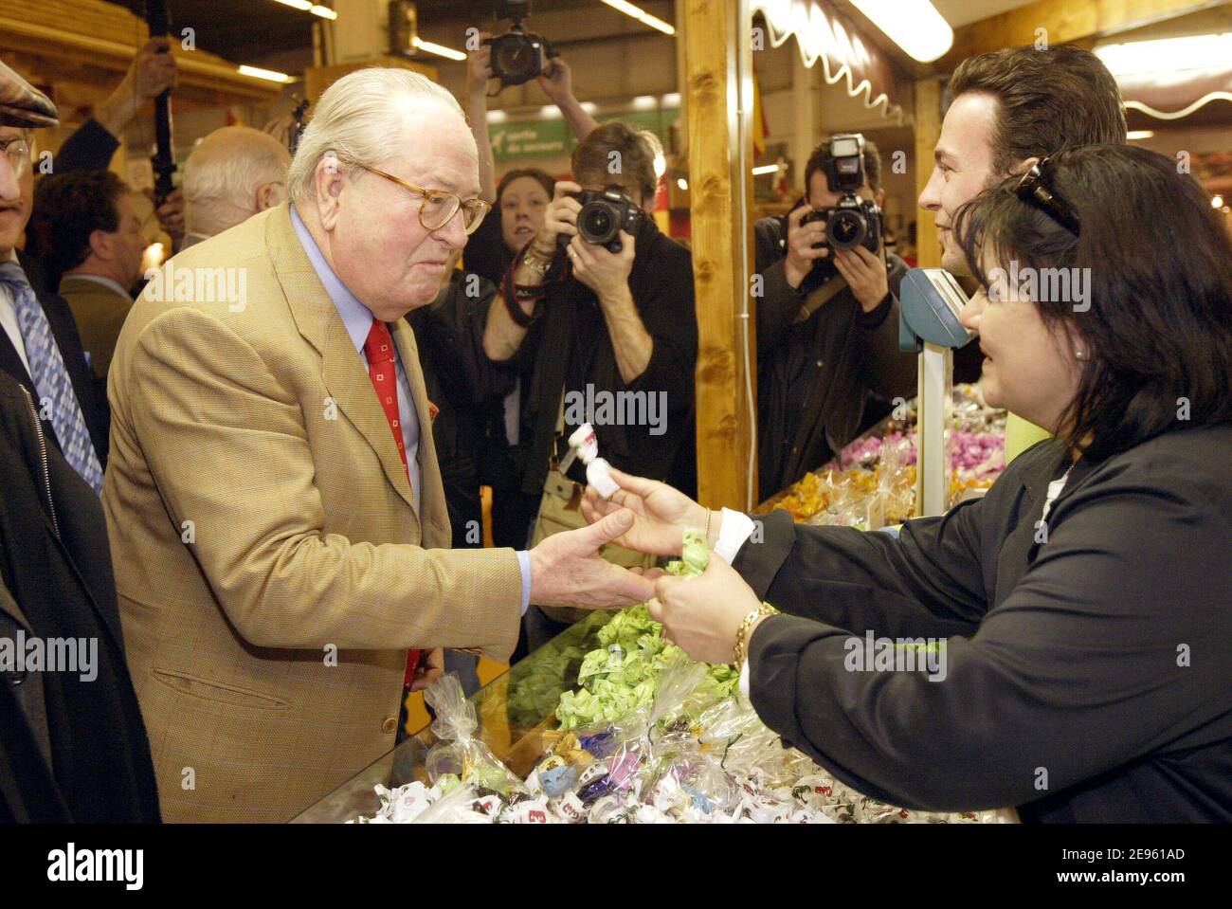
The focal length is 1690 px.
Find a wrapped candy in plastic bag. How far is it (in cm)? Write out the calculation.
Position in the image: (462, 741)
Opposite edges: (430, 685), (503, 794)
Size in pixels = √((503 - 430)² + (794 - 685)²) = 131 px
Actual size ≈ 15.6 cm
Distance = focal length × actual size / size in pixels = 1690 × 15.6 / 131 = 201.3 cm
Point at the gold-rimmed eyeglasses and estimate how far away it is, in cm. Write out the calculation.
Position in the image: (440, 205)
Opposite edges: (360, 165), (480, 221)
Size in pixels = √((480 - 360)² + (221 - 165)²) = 132 px
Actual size ≈ 16.5 cm
Distance = focal length × actual size / size in pixels = 1690 × 16.5 / 132 = 211.2 cm
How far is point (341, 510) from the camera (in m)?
2.087
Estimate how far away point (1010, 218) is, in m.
1.769
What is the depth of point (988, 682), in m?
1.647
